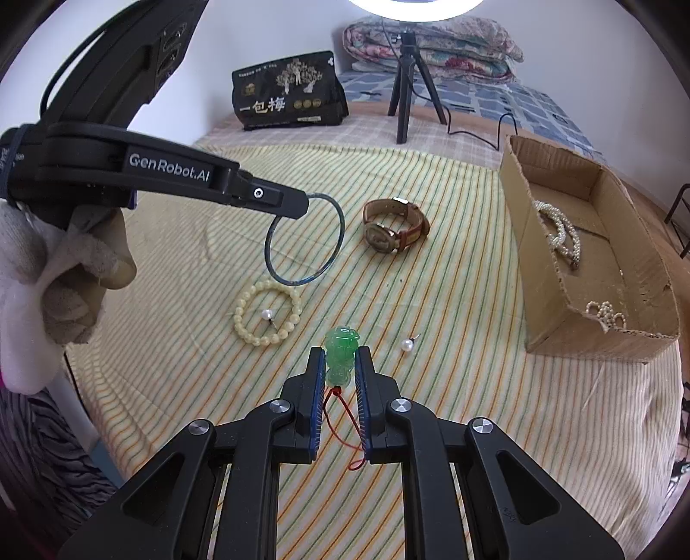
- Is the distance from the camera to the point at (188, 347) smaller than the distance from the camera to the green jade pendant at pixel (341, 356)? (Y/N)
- N.
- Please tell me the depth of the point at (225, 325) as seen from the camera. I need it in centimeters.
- 20.8cm.
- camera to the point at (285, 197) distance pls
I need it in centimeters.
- 14.0cm.
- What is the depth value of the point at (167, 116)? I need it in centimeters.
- 41.3cm.
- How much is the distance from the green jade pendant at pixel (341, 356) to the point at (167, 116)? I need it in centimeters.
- 64.5cm.
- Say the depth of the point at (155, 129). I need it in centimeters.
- 40.4cm.
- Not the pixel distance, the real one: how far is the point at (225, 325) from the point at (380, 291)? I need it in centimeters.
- 13.1cm.
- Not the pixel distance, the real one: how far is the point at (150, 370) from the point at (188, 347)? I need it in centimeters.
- 4.9cm.
